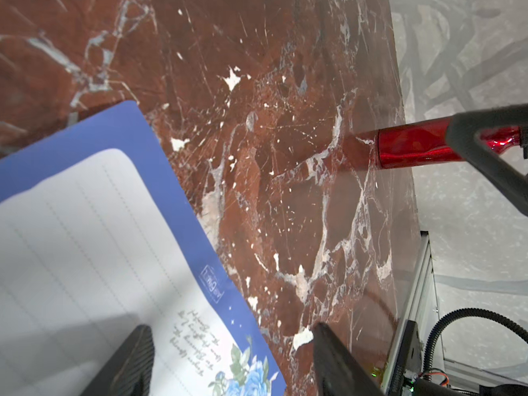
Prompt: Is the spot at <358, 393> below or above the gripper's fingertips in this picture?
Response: Below.

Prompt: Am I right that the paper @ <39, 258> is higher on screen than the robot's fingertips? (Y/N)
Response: Y.

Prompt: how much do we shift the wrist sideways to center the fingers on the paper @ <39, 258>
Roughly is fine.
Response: Left 0.06 metres.

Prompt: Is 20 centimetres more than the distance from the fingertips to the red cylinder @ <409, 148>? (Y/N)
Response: N.

